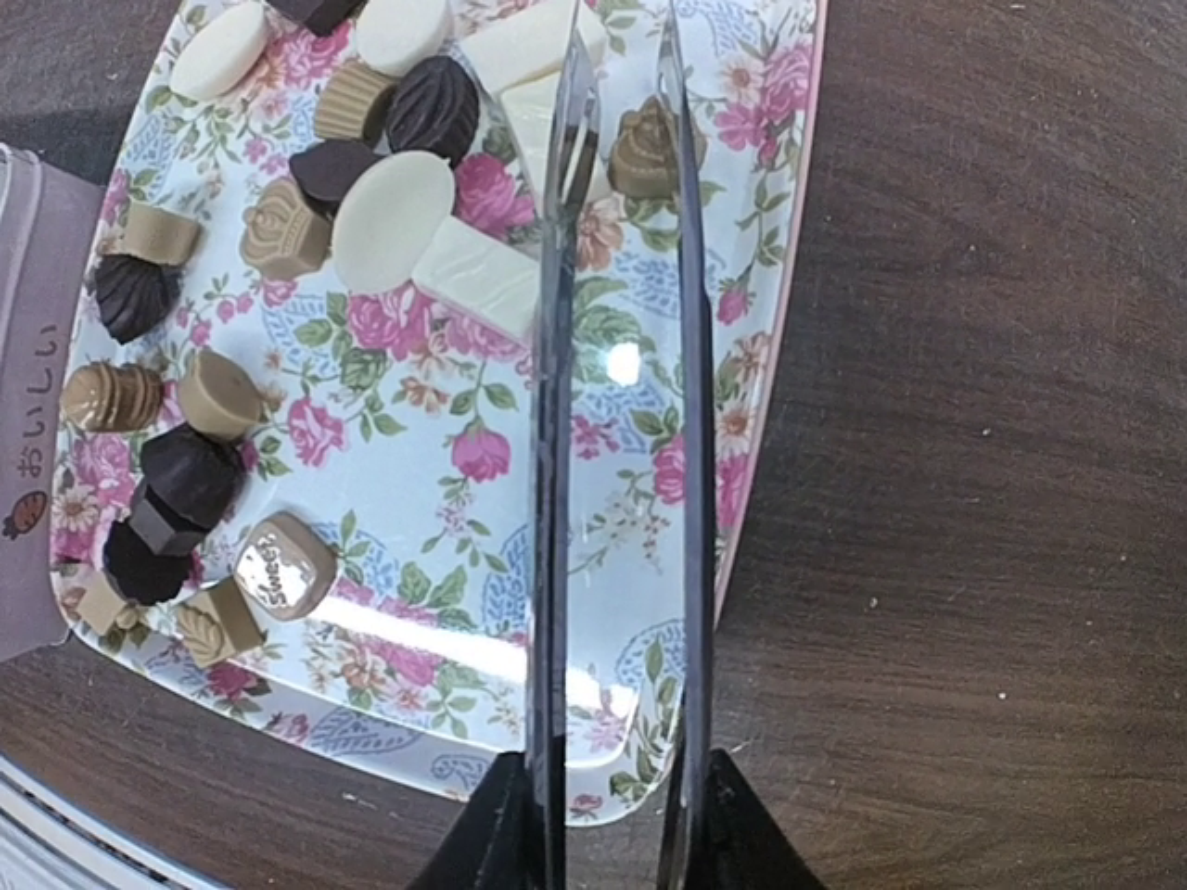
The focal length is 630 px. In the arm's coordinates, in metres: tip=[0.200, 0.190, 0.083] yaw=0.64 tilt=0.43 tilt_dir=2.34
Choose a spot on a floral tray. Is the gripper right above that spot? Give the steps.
Floral tray: pixel (394, 436)
Spot straight below the gripper: (628, 648)
Offset right in the image ≈ -0.061 m
Offset up in the image ≈ 0.058 m
Image right, in the arm's axes = (cos(yaw), sin(yaw)) = (cos(0.64), sin(0.64)) = (0.802, 0.597)
Image up, in the arm's axes = (-sin(yaw), cos(yaw)) = (-0.597, 0.802)
Move = offset right × image right + offset up × image up = -0.061 × (0.802, 0.597) + 0.058 × (-0.597, 0.802) = (-0.084, 0.010) m
New position = tip + move = (0.200, 0.190) + (-0.084, 0.010) = (0.116, 0.200) m
Length of the move = √((-0.084)² + 0.010²) = 0.085 m
Lined up (within 0.02 m)? 0.085 ≥ 0.02, so no
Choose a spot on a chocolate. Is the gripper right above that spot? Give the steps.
Chocolate: pixel (434, 106)
Spot straight below the gripper: (628, 648)
Offset right in the image ≈ -0.047 m
Offset up in the image ≈ 0.145 m
Image right, in the arm's axes = (cos(yaw), sin(yaw)) = (cos(0.64), sin(0.64)) = (0.802, 0.597)
Image up, in the arm's axes = (-sin(yaw), cos(yaw)) = (-0.597, 0.802)
Move = offset right × image right + offset up × image up = -0.047 × (0.802, 0.597) + 0.145 × (-0.597, 0.802) = (-0.124, 0.088) m
New position = tip + move = (0.200, 0.190) + (-0.124, 0.088) = (0.076, 0.278) m
Length of the move = √((-0.124)² + 0.088²) = 0.152 m
Lined up (within 0.02 m)? 0.152 ≥ 0.02, so no
